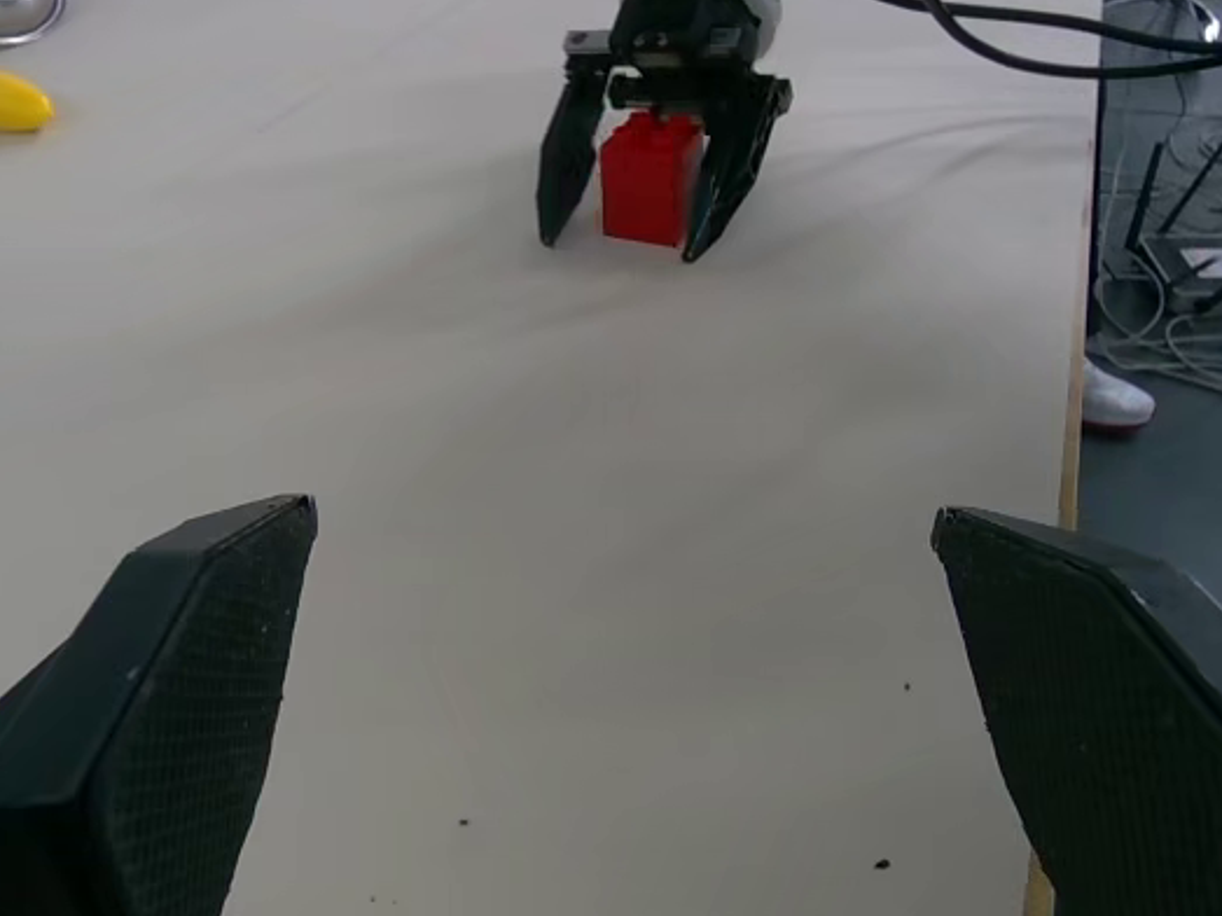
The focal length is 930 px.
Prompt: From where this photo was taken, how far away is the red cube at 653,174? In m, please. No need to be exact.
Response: 0.35 m.

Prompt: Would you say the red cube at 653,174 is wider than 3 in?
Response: No.

